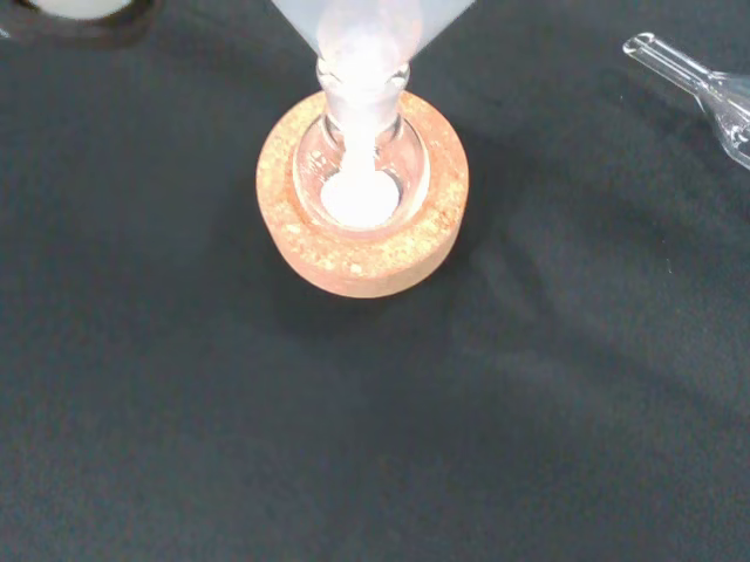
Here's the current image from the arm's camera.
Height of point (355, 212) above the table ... 3.0 cm
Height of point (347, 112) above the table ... 8.3 cm
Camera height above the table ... 26.8 cm
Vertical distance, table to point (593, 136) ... 0.0 cm
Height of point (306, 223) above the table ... 3.0 cm
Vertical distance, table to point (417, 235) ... 3.2 cm
